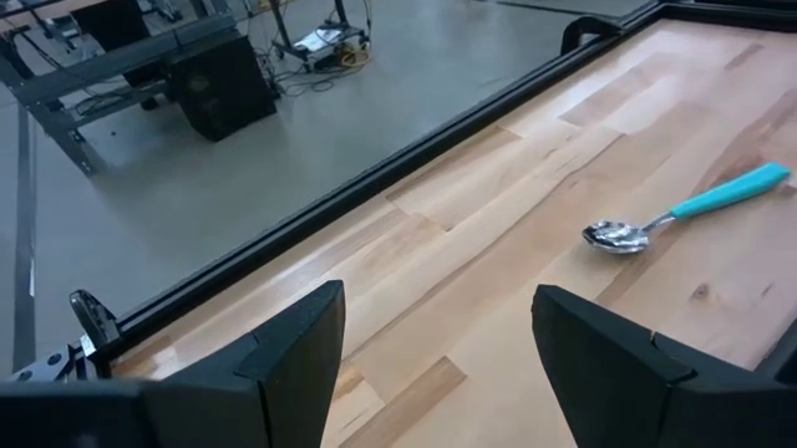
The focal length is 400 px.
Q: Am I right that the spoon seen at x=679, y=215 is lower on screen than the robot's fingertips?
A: no
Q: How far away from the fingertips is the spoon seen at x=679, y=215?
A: approx. 31.1 cm
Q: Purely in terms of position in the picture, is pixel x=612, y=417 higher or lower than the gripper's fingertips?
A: lower
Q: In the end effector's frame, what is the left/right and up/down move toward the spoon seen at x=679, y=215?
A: 21.7 cm to the right; 4.8 cm down
